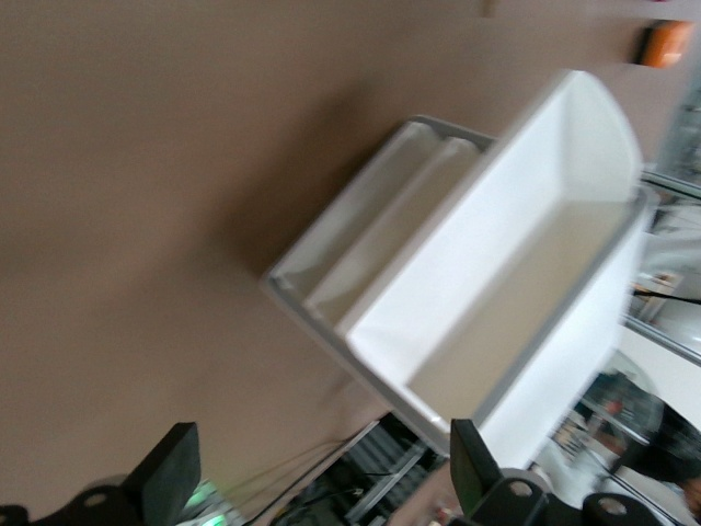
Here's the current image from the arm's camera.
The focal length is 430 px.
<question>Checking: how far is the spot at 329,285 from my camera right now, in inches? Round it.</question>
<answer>around 18 in</answer>
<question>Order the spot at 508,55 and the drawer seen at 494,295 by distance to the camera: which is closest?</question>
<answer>the drawer seen at 494,295</answer>
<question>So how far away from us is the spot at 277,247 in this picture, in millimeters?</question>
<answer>around 487 mm</answer>
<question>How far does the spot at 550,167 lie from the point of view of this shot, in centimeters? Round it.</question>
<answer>around 38 cm</answer>
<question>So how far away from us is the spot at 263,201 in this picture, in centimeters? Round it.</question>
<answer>around 44 cm</answer>
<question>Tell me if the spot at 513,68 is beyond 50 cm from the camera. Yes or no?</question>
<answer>yes</answer>
